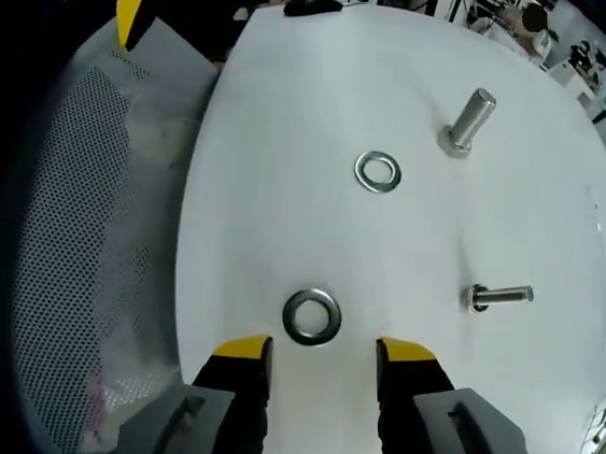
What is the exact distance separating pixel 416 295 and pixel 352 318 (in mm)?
45

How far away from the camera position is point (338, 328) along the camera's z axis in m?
0.128

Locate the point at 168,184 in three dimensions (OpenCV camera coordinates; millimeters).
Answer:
(-117, -38, 172)

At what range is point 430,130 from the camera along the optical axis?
171mm

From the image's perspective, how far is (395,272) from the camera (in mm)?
137

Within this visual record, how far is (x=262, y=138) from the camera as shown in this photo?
0.588 ft

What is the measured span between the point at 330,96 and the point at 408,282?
0.574ft

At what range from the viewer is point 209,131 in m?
0.189

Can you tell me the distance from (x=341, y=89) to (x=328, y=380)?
0.243 metres

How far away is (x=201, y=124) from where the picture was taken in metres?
0.196

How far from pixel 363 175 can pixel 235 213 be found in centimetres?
9.6

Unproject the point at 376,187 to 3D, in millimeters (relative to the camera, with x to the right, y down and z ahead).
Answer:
(52, -28, 155)

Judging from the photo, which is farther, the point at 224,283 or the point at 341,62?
the point at 341,62

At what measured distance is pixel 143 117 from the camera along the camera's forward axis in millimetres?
146

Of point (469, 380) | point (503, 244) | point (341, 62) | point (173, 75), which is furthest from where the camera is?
point (341, 62)

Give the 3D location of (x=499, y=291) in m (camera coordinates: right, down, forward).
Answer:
(0.120, 0.037, 0.097)

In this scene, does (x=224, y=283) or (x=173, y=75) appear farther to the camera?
(x=173, y=75)

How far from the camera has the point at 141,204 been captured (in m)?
0.149

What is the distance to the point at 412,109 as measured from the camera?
0.593ft

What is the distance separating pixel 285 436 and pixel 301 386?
0.045 m

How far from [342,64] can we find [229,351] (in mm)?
280

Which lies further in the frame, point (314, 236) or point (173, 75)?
point (173, 75)

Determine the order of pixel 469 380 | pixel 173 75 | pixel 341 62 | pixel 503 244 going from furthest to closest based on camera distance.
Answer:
pixel 341 62 → pixel 173 75 → pixel 503 244 → pixel 469 380
